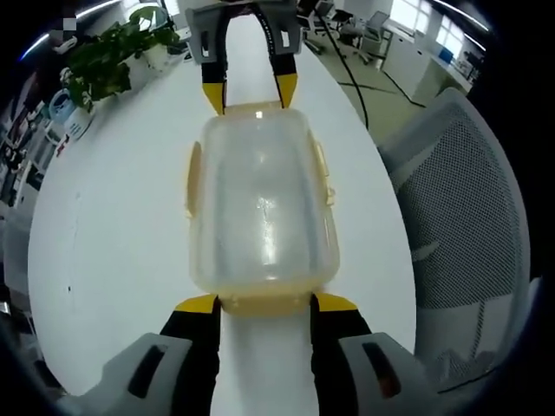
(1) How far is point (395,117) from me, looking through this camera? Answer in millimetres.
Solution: About 1364 millimetres from the camera.
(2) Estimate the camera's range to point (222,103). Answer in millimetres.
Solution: The depth is 164 millimetres.
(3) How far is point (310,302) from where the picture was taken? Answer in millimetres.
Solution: The camera is 101 millimetres from point (310,302).
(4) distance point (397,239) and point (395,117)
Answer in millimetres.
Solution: ~1859 millimetres
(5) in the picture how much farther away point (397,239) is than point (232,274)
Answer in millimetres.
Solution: My estimate is 32 millimetres.
